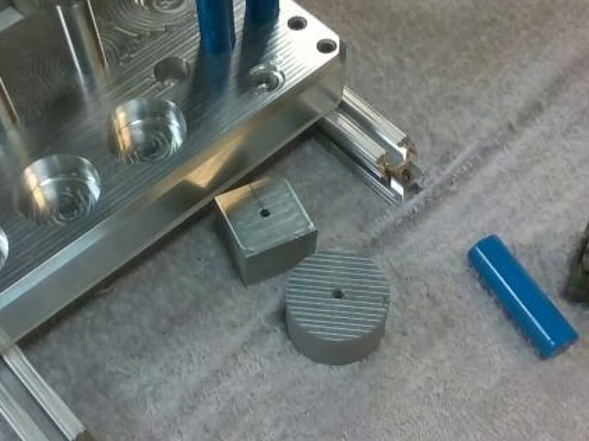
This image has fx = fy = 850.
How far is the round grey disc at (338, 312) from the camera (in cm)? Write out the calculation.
True size: about 5.4 cm
Edges: (338, 253), (338, 364)
Size in pixels = 364 - 253 = 111 px
Depth = focal length * true size / size in pixels = 850 * 5.4 / 111 = 41.4 cm
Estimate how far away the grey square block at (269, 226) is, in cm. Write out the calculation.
True size: about 4.1 cm
Edges: (228, 243), (306, 212)
Size in pixels = sqrt((306 - 228)^2 + (243 - 212)^2) = 84 px
Depth = focal length * true size / size in pixels = 850 * 4.1 / 84 = 41.5 cm
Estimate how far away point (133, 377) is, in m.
0.414
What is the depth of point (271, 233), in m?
0.416
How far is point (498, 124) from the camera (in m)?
0.475
